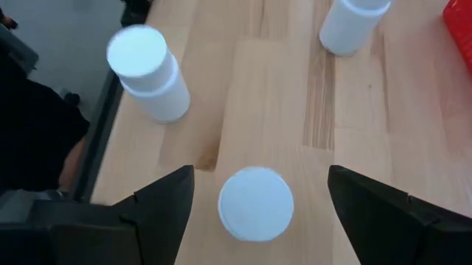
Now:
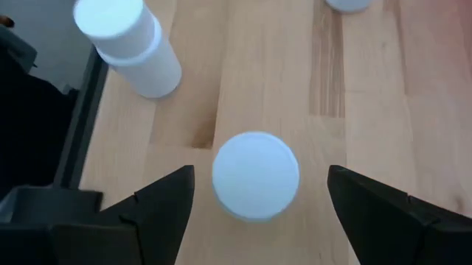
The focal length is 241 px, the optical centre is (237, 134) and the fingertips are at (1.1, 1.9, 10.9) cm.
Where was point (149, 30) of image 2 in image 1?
[169, 70]
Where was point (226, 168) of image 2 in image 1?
[231, 195]
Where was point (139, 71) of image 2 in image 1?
[155, 101]
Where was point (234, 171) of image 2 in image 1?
[241, 200]
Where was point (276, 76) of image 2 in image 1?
[275, 109]
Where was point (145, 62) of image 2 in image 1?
[162, 95]
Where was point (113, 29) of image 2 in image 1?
[140, 71]
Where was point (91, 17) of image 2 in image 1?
[122, 57]
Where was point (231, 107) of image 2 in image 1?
[233, 135]
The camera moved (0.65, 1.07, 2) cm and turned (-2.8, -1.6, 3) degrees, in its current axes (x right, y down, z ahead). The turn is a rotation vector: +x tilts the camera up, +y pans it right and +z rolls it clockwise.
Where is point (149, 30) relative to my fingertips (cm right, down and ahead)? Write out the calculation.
In image 1: (169, 70)
Lens distortion: small
Without the rotation = (169, 70) rotated by (2.8, 1.6, -3) degrees = (172, 61)
Shift in y = 61 - 30 = 31 px
Pixels from centre = 61 - 134 = -73 px
Depth = (focal length * move down - pixels from centre * move ahead) / shift = (241 * 1.07 - (-73) * 2) / 31 = (257.87 - (-146)) / 31 = 403.87 / 31 = 13.0 cm
Right of the camera = (x - centre x) * depth / focal length = (149 - 237) * 13.0 / 241 = -4.7 cm
Down from the camera = (y - centre y) * depth / focal length = (30 - 134) * 13.0 / 241 = -5.6 cm
Offset = (right, down, depth) - fingertips = (-4.7, -5.6, 13.0) - (1.1, 1.9, 10.9) = (-5.8, -7.5, 2.1) cm
If I closed now, would that point be between the fingertips? no
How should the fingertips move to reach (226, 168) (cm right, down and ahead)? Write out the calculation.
In image 1: (231, 195)
Lens distortion: small
Without the rotation = (231, 195) rotated by (2.8, 1.6, -3) degrees = (241, 183)
Shift in x = 241 - 226 = 15 px
Pixels from centre = 241 - 237 = 4 px
Depth = (focal length * move right - pixels from centre * move ahead) / shift = (241 * 0.65 - 4 * 2) / 15 = (156.65 - 8) / 15 = 148.65 / 15 = 9.9 cm
Right of the camera = (x - centre x) * depth / focal length = (226 - 237) * 9.9 / 241 = -0.5 cm
Down from the camera = (y - centre y) * depth / focal length = (168 - 134) * 9.9 / 241 = 1.4 cm
Offset = (right, down, depth) - fingertips = (-0.5, 1.4, 9.9) - (1.1, 1.9, 10.9) = (-1.6, -0.5, -1.0) cm
If I closed now, would that point be between the fingertips? yes
